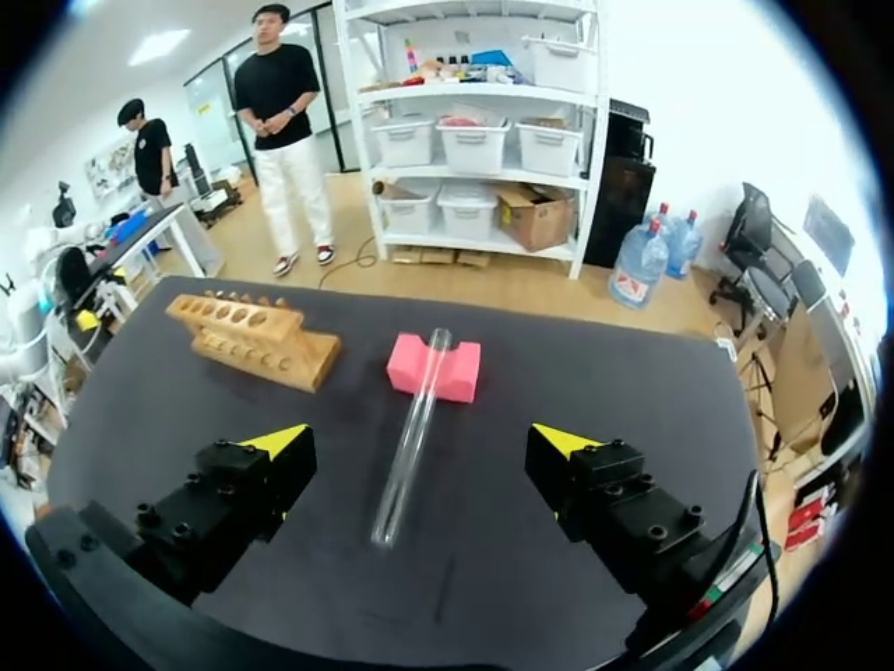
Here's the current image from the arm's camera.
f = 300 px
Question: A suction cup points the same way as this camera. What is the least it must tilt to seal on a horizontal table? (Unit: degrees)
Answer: 40 deg

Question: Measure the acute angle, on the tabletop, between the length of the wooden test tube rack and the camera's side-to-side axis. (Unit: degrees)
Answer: 11 deg

